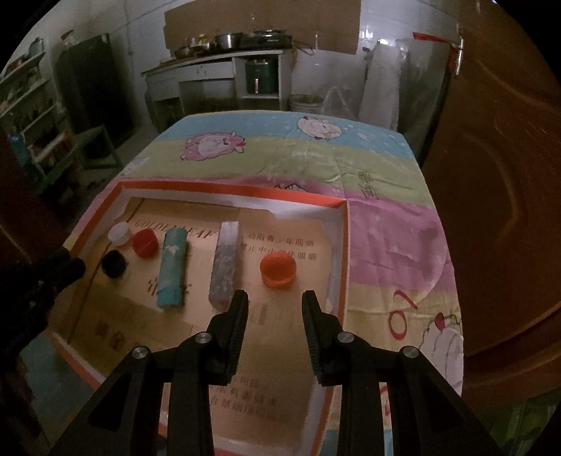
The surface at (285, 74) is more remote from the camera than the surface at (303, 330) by 106 cm.
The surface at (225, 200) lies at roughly 23 cm from the camera.
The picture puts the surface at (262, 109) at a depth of 143 cm.
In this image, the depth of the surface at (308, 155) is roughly 31 cm.
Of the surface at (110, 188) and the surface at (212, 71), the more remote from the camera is the surface at (212, 71).
